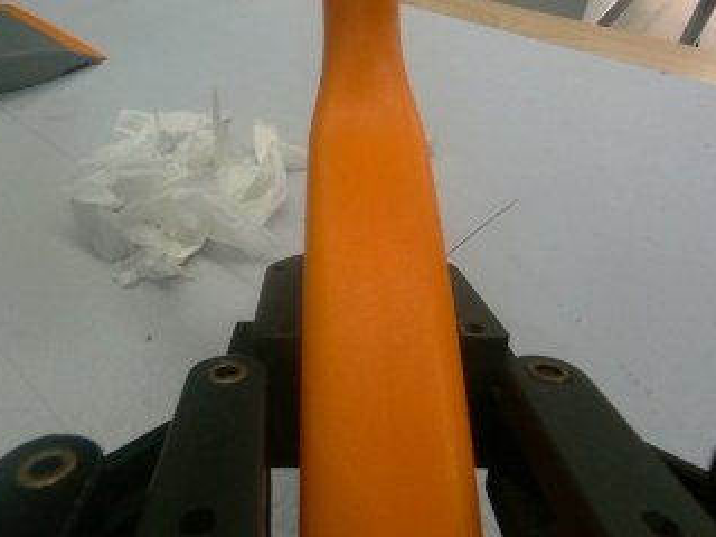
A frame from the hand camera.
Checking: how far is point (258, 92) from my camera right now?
12.9 inches
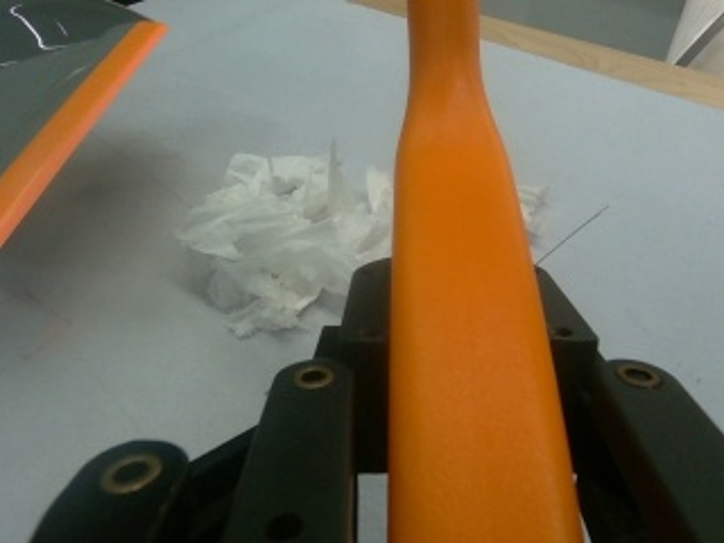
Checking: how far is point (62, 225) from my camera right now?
11.6 inches
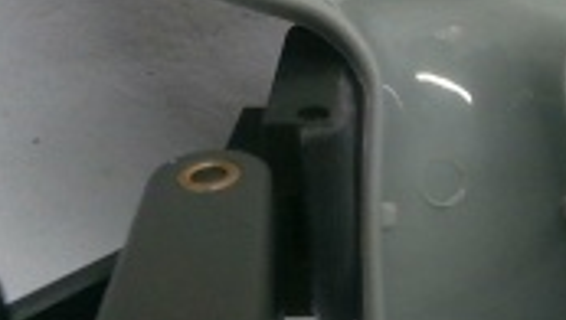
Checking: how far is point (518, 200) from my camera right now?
3.2 inches
